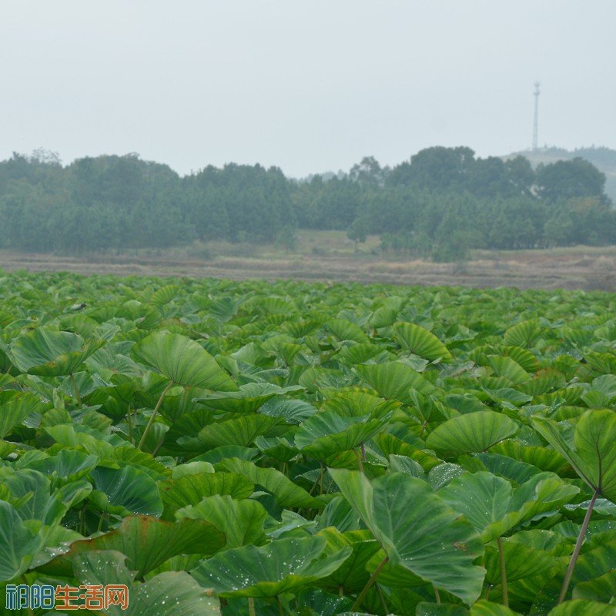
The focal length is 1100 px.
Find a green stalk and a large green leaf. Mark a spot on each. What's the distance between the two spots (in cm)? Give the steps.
Green stalk: at (577, 548), depth ≈ 230.1 cm
Large green leaf: at (145, 544), depth ≈ 210.7 cm
Offset in the image plane ≈ 88.0 cm
Depth offset = 230.1 - 210.7 = 19.4 cm
Total distance = √(offset in the image plane² + depth offset²) = √(88.0² + 19.4²) = 90.1 cm
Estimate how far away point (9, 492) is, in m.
2.456
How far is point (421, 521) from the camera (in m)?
2.201
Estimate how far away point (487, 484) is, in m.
2.570
